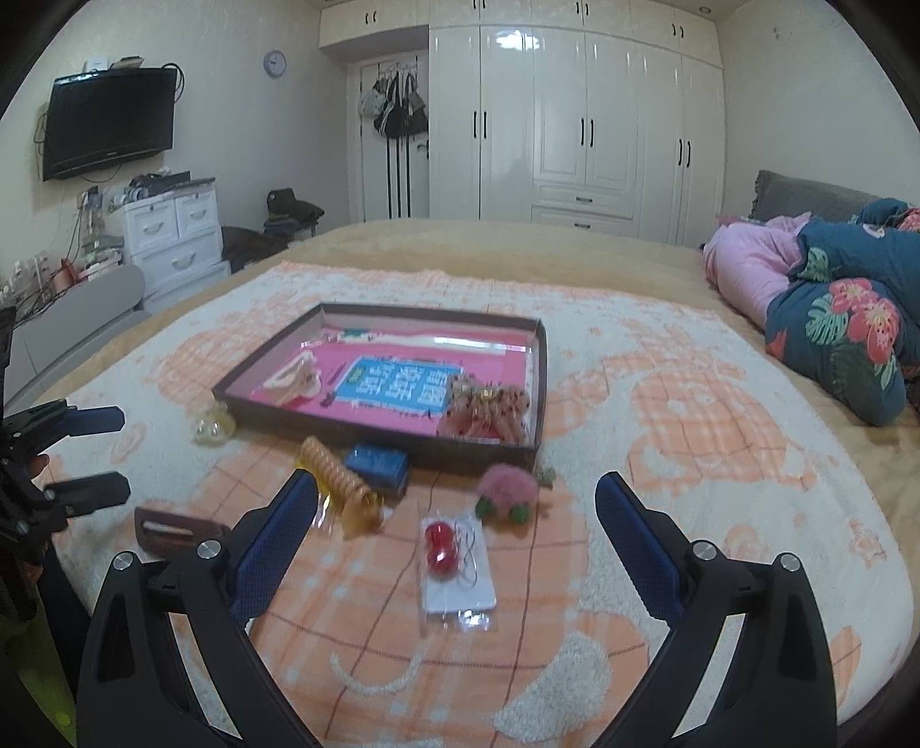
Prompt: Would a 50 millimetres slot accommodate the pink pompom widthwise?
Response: yes

